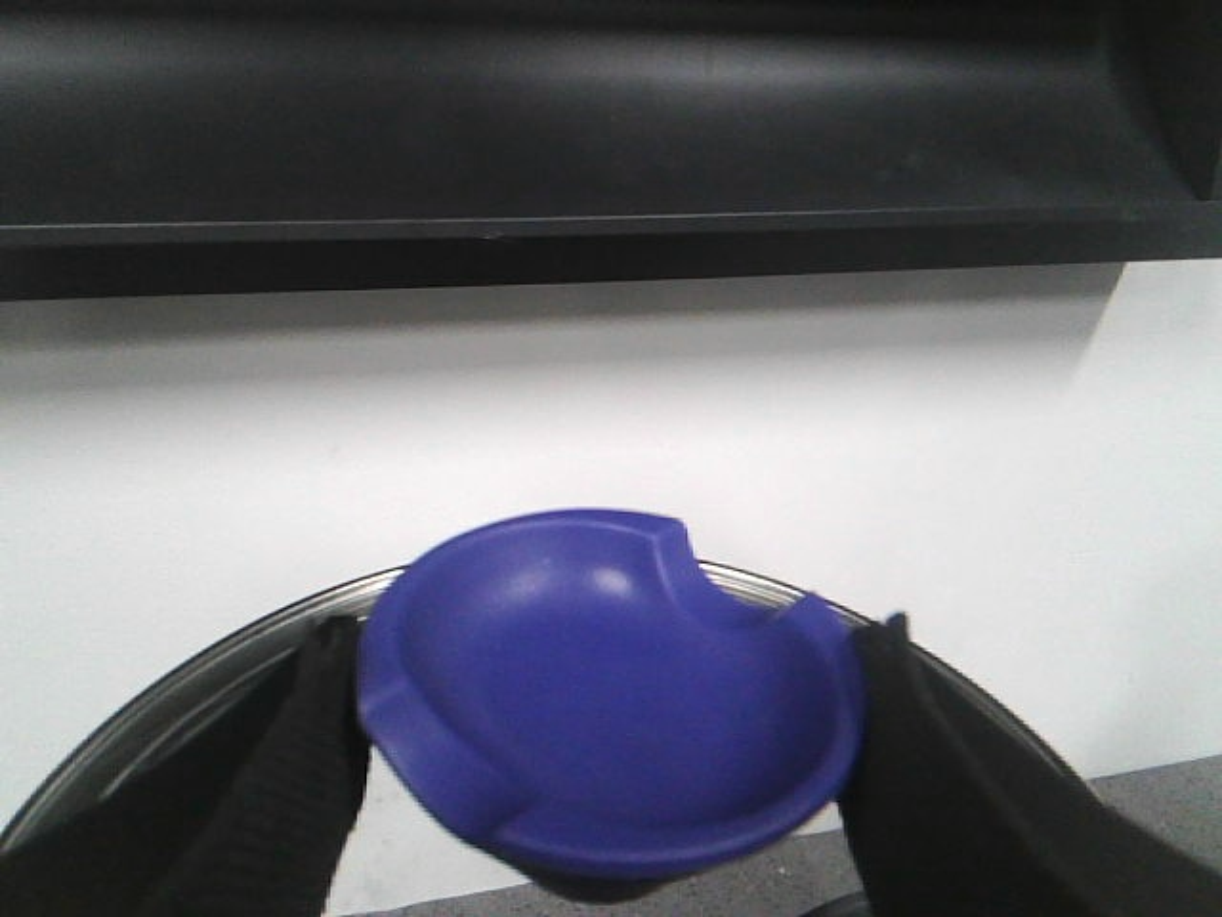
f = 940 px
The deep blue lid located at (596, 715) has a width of 5.4 cm.
